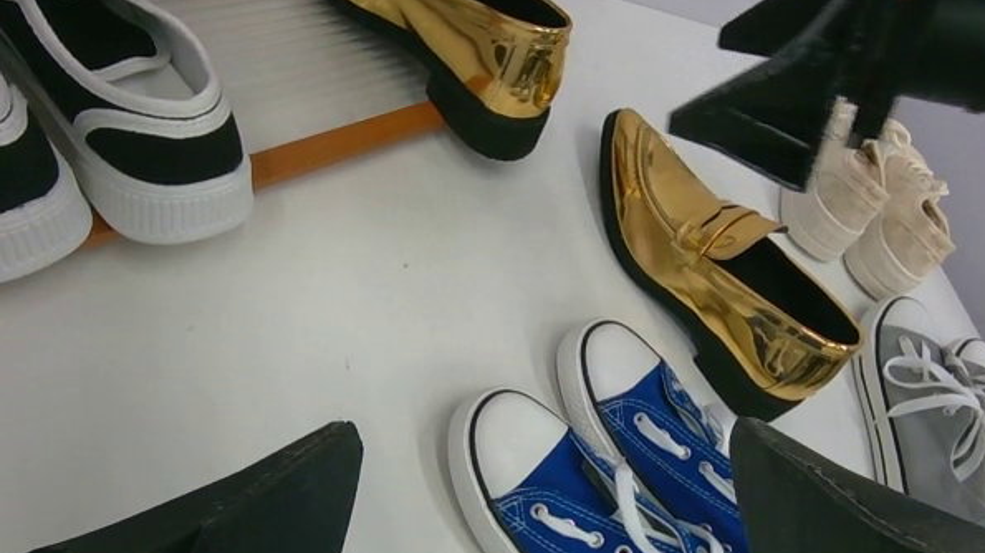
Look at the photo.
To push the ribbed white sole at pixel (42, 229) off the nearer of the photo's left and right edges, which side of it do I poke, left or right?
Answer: right
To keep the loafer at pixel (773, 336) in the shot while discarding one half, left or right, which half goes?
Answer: left
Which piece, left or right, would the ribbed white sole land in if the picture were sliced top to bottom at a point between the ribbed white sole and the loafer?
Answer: left
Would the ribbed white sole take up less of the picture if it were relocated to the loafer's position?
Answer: yes
